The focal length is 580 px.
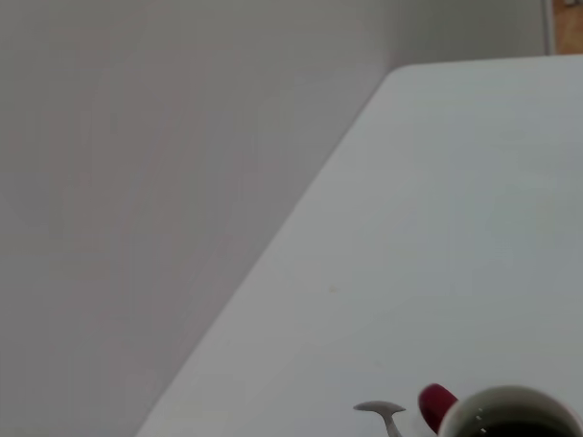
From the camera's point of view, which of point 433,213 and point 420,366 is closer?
point 420,366

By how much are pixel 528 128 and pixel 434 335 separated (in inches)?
11.12

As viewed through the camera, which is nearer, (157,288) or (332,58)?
(157,288)

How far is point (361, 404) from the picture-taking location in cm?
47.2

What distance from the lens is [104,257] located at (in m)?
0.470

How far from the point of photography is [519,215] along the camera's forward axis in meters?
0.557

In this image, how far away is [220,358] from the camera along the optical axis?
0.561 meters

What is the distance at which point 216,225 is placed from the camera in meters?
0.577

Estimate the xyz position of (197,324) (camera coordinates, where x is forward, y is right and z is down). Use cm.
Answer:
(57.6, -9.3, 10.5)

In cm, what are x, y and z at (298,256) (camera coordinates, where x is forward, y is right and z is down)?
(62.7, 0.8, 4.1)

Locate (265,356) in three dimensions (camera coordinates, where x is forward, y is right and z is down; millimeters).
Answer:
(543, -25, 128)

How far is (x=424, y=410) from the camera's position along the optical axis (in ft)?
1.295

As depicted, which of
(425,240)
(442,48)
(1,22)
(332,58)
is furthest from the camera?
(442,48)

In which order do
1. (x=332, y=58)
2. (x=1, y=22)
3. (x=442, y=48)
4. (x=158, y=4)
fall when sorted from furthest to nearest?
(x=442, y=48)
(x=332, y=58)
(x=158, y=4)
(x=1, y=22)

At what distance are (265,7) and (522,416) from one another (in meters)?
0.435

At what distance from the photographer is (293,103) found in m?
0.657

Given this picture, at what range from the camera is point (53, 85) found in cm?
40.9

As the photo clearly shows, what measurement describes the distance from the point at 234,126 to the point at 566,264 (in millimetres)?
325

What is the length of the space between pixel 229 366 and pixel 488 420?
0.853ft

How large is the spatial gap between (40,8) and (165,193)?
0.586ft

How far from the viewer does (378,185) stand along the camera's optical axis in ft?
2.187

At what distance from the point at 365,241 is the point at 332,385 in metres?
0.167

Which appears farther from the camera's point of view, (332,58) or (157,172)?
(332,58)
